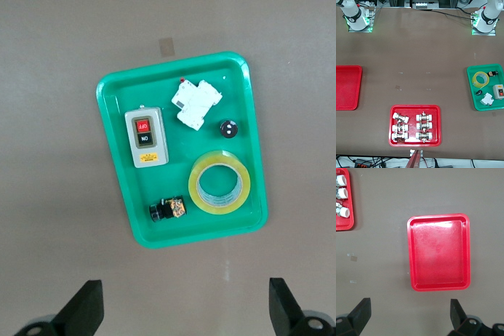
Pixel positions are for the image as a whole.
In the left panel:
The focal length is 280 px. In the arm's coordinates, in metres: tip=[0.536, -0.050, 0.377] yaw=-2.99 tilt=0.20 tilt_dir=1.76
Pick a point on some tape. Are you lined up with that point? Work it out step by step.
Tape: pixel (219, 207)
Where the gripper would land: (198, 153)
Gap right in the image ≈ 0.037 m
Gap up in the image ≈ -0.093 m
Image right, in the arm's axes = (cos(yaw), sin(yaw)) = (cos(-2.99), sin(-2.99)) = (-0.989, -0.151)
Image up, in the arm's axes = (-sin(yaw), cos(yaw)) = (0.151, -0.989)
Move = gap right × image right + gap up × image up = 0.037 × (-0.989, -0.151) + (-0.093) × (0.151, -0.989) = (-0.051, 0.086) m
Goal = tip + move = (0.536, -0.050) + (-0.051, 0.086) = (0.485, 0.036) m
Distance to move = √((-0.051)² + 0.086²) = 0.100 m
Lined up (within 0.02 m)? 0.100 ≥ 0.02, so no
